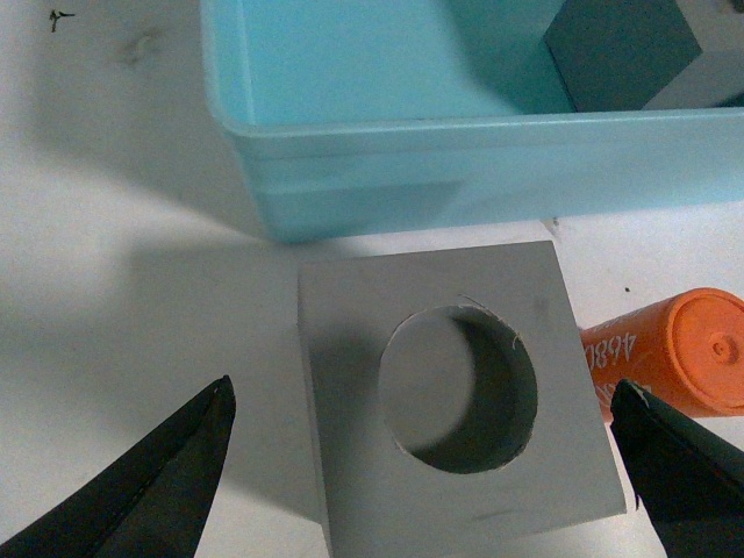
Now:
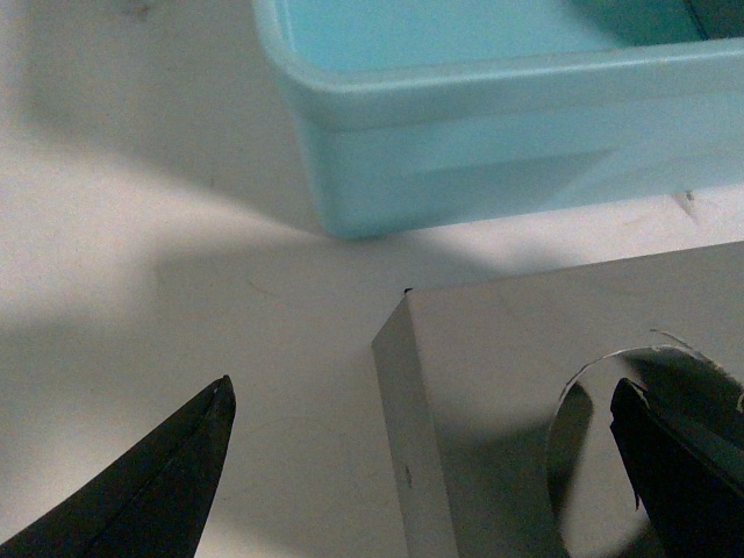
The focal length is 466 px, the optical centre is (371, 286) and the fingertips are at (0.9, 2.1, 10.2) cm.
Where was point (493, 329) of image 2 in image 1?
[352, 289]
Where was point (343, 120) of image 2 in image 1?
[259, 154]
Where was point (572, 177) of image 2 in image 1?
[443, 201]
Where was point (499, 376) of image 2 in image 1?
[353, 318]
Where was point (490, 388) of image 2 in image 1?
[347, 324]
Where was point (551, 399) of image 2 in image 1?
[386, 334]
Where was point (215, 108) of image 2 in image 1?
[186, 138]
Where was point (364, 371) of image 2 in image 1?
[289, 342]
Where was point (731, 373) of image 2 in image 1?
[507, 323]
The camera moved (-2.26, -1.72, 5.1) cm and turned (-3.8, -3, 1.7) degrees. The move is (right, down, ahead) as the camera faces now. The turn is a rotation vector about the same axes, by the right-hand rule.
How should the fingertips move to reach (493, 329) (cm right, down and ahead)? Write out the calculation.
Match in image 1: (352, 289)
Lens distortion: small
With the camera's turn undone = (352, 289) rotated by (3.8, 3, -1.7) degrees = (376, 258)
Shift in x = 376 - 493 = -117 px
Pixels from centre = 376 - 371 = 5 px
Depth = (focal length * move right - pixels from centre * move ahead) / shift = (466 * (-2.26) - 5 * 5.1) / (-117) = (-1053.16 - 25.5) / (-117) = -1078.66 / (-117) = 9.2 cm
Right of the camera = (x - centre x) * depth / focal length = (493 - 371) * 9.2 / 466 = 2.4 cm
Down from the camera = (y - centre y) * depth / focal length = (329 - 286) * 9.2 / 466 = 0.8 cm
From the fingertips = (right, down, depth) - fingertips = (2.4, 0.8, 9.2) - (0.9, 2.1, 10.2) = (1.5, -1.3, -1.0) cm
Between the fingers? maybe
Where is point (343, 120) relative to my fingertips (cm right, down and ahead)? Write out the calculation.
Match in image 1: (259, 154)
Lens distortion: small
With the camera's turn undone = (259, 154) rotated by (3.8, 3, -1.7) degrees = (278, 125)
Shift in x = 278 - 343 = -65 px
Pixels from centre = 278 - 371 = -93 px
Depth = (focal length * move right - pixels from centre * move ahead) / shift = (466 * (-2.26) - (-93) * 5.1) / (-65) = (-1053.16 - (-474.3)) / (-65) = -578.86 / (-65) = 8.9 cm
Right of the camera = (x - centre x) * depth / focal length = (343 - 371) * 8.9 / 466 = -0.5 cm
Down from the camera = (y - centre y) * depth / focal length = (120 - 286) * 8.9 / 466 = -3.2 cm
From the fingertips = (right, down, depth) - fingertips = (-0.5, -3.2, 8.9) - (0.9, 2.1, 10.2) = (-1.4, -5.3, -1.3) cm
Between the fingers? no
